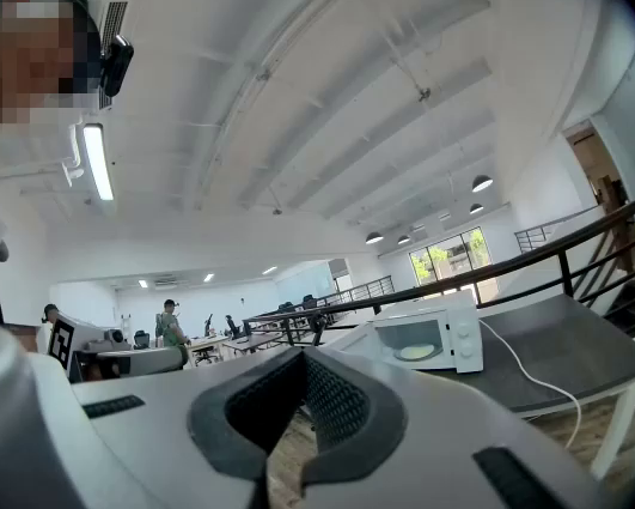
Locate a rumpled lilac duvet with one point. no rumpled lilac duvet visible
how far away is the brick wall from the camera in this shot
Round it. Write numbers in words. no brick wall in this image
Q: distance between the point at 223,102 and the microwave @ 427,335? Round it. Write numbers in words. two hundred ninety-seven centimetres
What's the distance to the point at 166,186 from the camera position? Round it. Write numbers in words. two hundred sixty-two centimetres
At what distance from the camera does the point at 372,98 appear? Round it. Write numbers in words. two hundred forty-five centimetres
